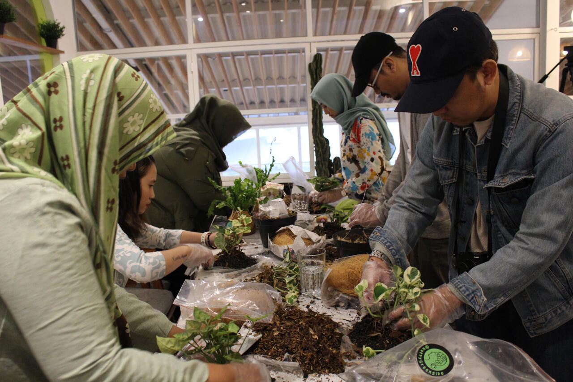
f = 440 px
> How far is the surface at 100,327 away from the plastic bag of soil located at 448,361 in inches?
20.3 inches
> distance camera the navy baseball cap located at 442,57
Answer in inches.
31.1 inches
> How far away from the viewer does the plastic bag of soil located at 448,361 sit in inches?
27.1 inches
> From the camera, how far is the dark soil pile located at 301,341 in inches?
32.1 inches
